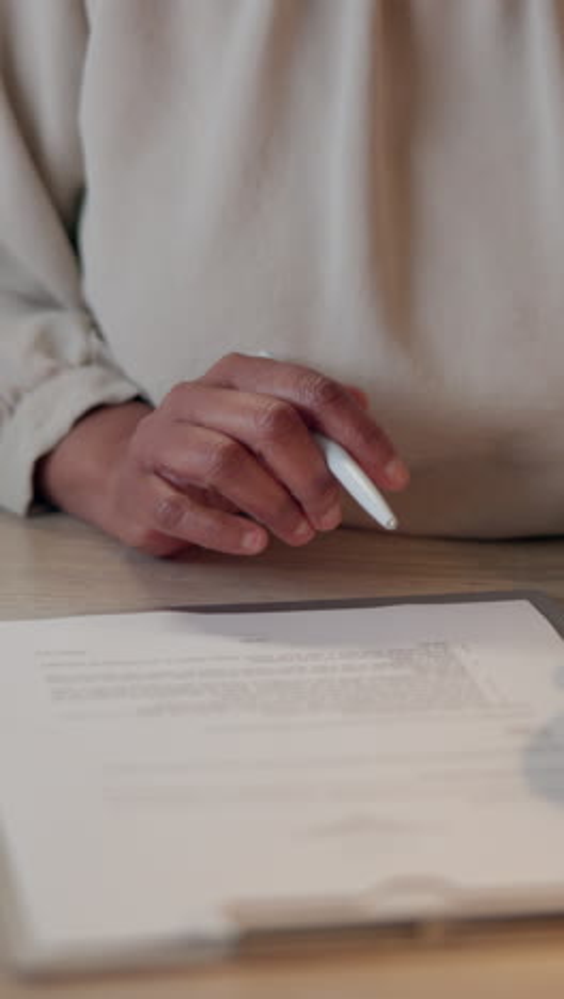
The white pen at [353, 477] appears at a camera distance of 40.3 inches.
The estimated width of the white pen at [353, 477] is 0.5 inches.
